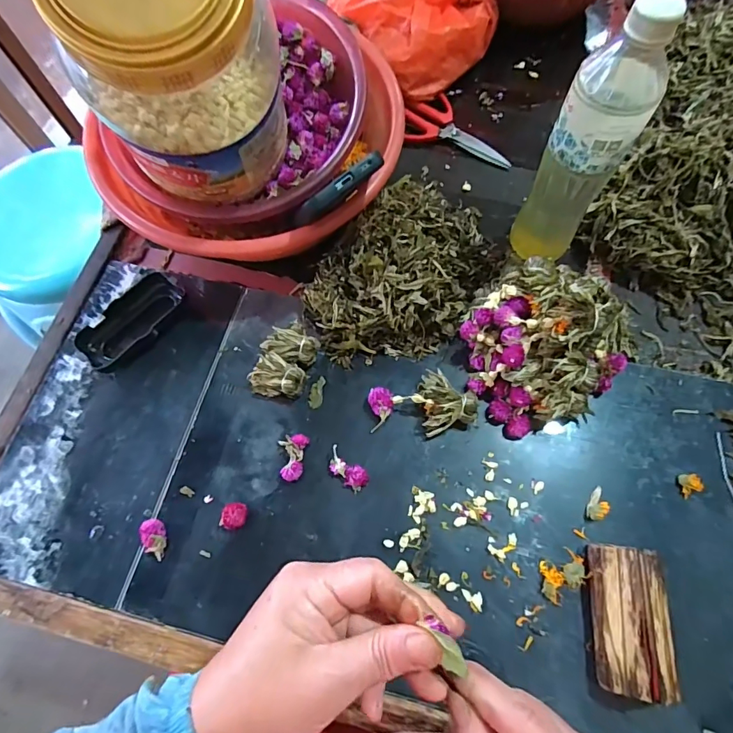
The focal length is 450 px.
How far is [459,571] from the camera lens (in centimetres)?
36.4

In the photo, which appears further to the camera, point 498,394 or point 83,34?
point 498,394

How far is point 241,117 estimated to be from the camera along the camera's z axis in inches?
13.62

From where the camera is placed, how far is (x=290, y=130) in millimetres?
441

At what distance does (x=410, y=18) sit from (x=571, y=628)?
2.051ft

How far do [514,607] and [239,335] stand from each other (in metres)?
0.347

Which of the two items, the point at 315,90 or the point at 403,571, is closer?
the point at 403,571

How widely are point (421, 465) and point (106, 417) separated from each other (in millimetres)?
297

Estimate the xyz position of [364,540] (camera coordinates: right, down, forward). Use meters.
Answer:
(-0.002, 0.146, 0.377)

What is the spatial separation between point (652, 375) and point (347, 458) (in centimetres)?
29.8

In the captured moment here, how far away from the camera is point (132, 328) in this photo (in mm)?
458

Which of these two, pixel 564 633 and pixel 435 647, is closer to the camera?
pixel 435 647

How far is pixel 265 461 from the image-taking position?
15.91 inches

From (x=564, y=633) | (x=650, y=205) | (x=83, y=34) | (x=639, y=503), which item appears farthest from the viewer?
(x=650, y=205)

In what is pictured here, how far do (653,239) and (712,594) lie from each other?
317 millimetres

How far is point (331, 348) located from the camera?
1.446 feet

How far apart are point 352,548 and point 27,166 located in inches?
33.02

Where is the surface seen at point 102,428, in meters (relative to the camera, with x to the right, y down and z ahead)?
(-0.247, 0.058, 0.420)

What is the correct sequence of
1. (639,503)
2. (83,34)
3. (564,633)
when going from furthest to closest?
(639,503), (564,633), (83,34)

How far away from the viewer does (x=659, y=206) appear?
0.441 m

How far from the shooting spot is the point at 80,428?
0.424 metres

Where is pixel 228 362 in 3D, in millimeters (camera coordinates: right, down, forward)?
(-137, -3, 445)

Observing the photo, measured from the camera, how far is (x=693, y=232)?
0.429 m
